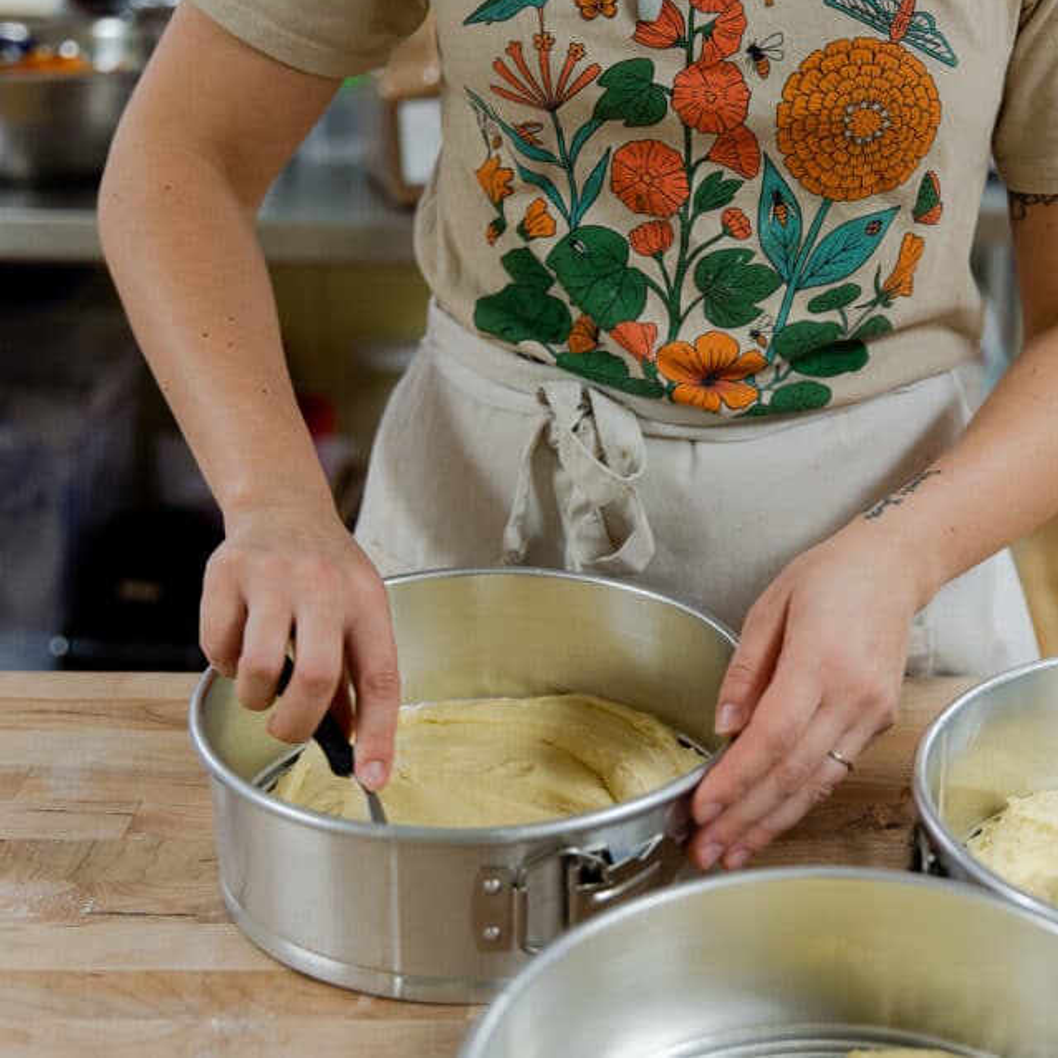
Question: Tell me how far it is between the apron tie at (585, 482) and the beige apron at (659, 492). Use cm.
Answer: around 5.2 cm

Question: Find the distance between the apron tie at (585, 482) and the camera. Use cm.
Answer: around 125.1 cm

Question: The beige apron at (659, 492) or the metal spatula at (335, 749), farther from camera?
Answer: the beige apron

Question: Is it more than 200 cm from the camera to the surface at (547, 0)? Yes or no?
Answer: no

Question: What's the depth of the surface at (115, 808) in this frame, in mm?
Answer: around 1143 mm

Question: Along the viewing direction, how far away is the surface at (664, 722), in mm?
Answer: around 1214 mm

